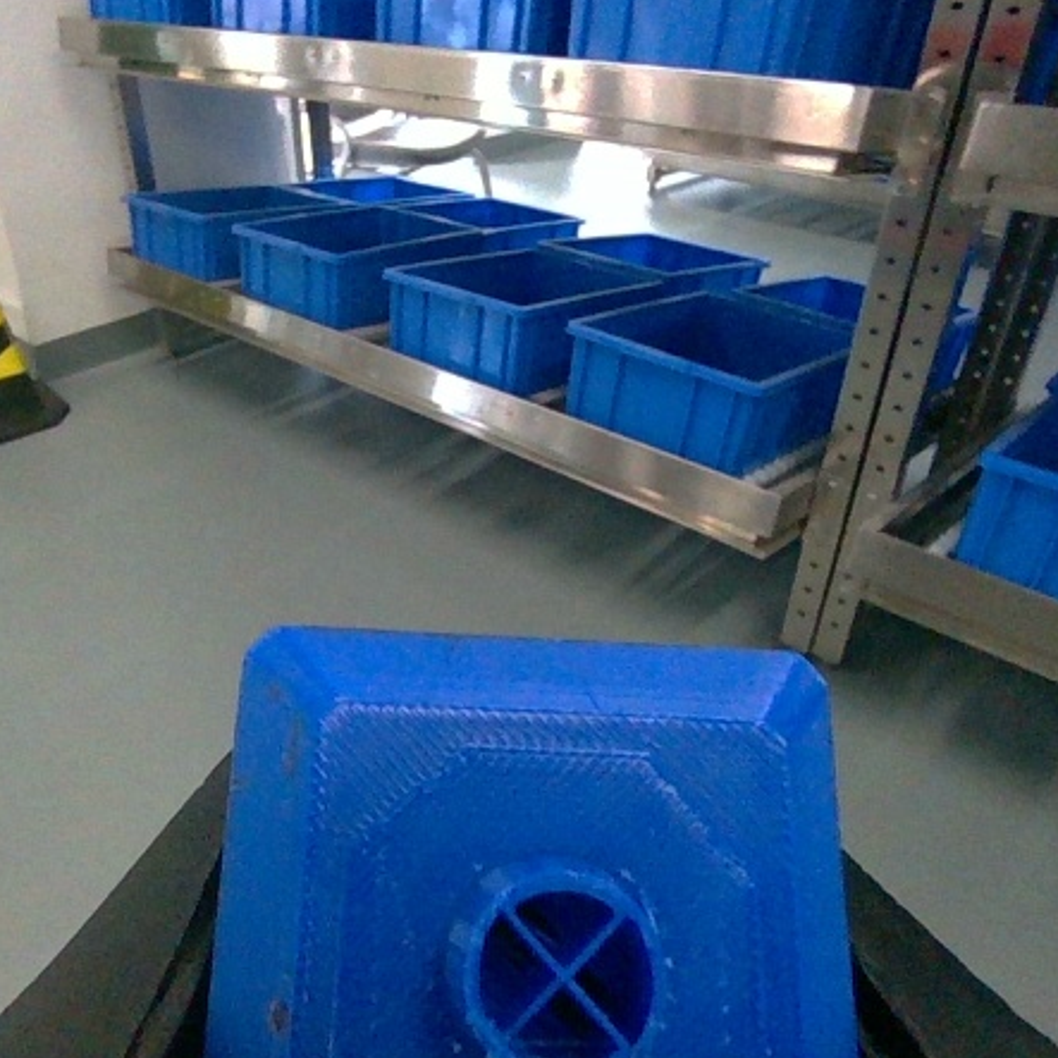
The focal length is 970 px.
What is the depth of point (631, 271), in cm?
208.4
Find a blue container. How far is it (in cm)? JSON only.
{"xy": [476, 817], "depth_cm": 6.5}
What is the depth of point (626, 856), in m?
0.07
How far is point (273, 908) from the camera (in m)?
0.07
